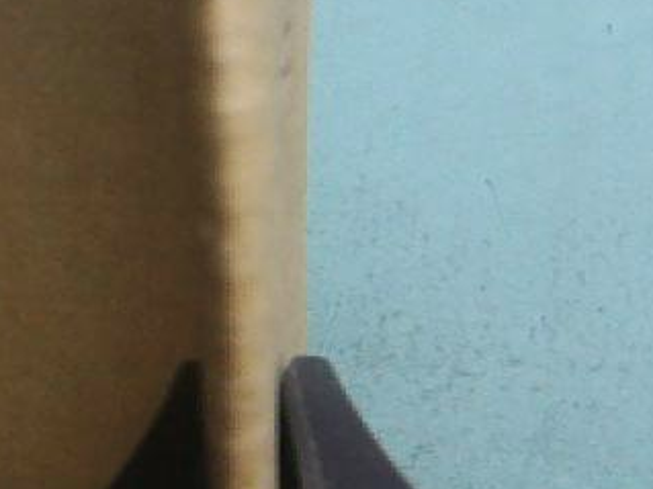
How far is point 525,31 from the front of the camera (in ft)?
1.412

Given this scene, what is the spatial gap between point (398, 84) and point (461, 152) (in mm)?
38

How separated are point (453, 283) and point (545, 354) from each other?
42mm

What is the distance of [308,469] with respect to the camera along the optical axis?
94mm

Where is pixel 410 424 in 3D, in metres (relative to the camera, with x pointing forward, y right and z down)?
(0.378, 0.030, 0.065)

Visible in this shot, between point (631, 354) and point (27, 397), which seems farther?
point (631, 354)

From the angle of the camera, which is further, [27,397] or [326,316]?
[326,316]

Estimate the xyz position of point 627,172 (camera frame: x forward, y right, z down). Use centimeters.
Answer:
(41.6, 11.9, -2.9)

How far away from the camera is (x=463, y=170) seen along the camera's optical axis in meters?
0.409

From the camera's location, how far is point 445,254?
0.398m

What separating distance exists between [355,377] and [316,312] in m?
0.028

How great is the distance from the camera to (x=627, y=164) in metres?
0.417

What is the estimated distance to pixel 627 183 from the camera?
41.5cm

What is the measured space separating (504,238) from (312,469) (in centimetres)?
31.8

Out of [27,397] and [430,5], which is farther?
[430,5]

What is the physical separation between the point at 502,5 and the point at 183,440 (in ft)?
1.203

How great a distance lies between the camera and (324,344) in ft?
1.256

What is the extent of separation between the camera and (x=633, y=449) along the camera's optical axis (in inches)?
15.15

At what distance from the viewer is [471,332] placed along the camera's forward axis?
1.280 feet

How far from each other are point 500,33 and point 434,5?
3.0 cm

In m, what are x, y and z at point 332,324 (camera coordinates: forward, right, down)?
(0.385, 0.002, 0.030)
